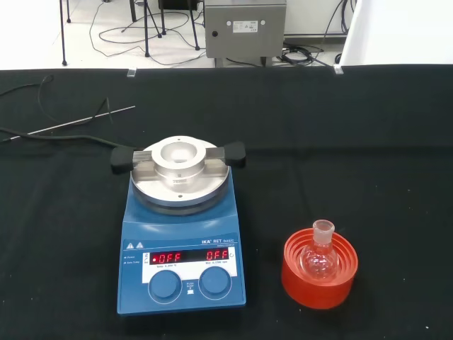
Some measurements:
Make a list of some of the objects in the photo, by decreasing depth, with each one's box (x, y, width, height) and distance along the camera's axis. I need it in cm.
gray metal box: [205, 0, 82, 58], 247.0 cm
blue hotplate stirrer: [111, 136, 135, 179], 56.6 cm
red plastic flask stand: [282, 228, 76, 82], 54.2 cm

